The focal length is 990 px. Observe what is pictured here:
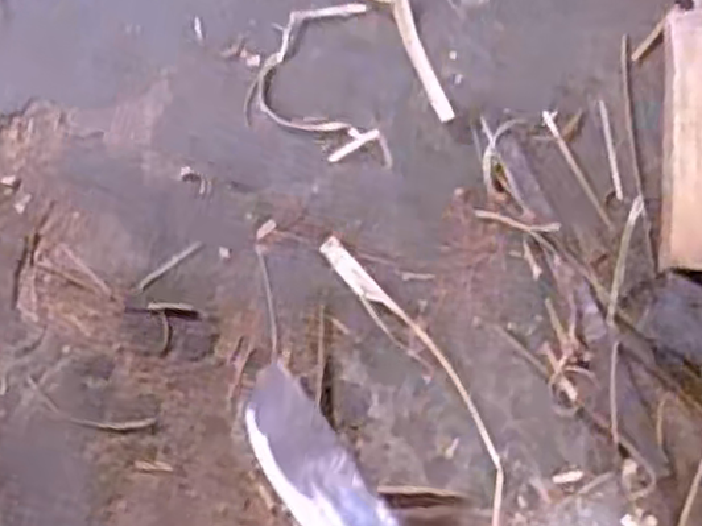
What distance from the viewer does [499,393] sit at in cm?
106.1

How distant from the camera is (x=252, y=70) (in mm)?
1190

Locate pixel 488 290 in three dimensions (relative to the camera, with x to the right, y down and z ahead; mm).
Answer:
(152, 31, 1094)

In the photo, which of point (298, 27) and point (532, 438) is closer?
point (532, 438)

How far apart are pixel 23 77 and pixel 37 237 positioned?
0.670 feet

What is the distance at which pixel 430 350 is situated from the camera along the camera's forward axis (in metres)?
1.074

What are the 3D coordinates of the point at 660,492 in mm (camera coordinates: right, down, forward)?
(319, 236, 1014)

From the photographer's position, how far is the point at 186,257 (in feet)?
3.721

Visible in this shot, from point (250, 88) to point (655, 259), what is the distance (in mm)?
506

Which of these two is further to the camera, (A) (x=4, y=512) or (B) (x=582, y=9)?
(B) (x=582, y=9)

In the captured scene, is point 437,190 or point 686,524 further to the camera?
point 437,190

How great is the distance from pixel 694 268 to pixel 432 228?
28.5cm

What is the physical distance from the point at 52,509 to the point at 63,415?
0.323 feet

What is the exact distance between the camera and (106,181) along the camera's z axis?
3.814 ft

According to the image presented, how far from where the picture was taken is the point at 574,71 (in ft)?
3.800

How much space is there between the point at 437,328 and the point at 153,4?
0.529m

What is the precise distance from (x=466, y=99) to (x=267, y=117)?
23.4 cm

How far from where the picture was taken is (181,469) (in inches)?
41.89

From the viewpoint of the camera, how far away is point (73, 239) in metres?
1.142

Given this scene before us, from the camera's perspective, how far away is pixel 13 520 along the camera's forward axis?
104.6cm

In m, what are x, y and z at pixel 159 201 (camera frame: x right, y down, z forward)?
(-0.222, -0.072, 1.157)
